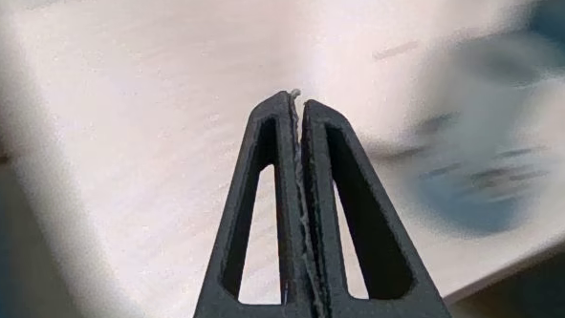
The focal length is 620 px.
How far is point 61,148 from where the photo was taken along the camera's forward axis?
0.651 metres

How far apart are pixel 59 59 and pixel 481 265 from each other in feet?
1.806

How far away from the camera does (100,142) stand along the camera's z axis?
0.666 meters

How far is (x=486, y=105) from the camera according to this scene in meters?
0.558

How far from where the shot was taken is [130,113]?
0.708 m

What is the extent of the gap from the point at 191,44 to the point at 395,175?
33.6cm

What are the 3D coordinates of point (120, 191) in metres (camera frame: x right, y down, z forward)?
(-0.163, 0.032, 0.614)

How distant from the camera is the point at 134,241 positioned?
1.864 ft

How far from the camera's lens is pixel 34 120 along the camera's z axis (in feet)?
2.236

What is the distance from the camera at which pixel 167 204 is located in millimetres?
607

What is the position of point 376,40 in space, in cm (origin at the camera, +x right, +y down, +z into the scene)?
(8.5, -11.2, 59.1)

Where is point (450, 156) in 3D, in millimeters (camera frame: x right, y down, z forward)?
(159, -3, 615)

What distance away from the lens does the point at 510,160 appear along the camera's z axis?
1.994ft

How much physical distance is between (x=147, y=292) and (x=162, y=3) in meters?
0.515

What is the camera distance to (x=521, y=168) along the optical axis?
62.4 centimetres
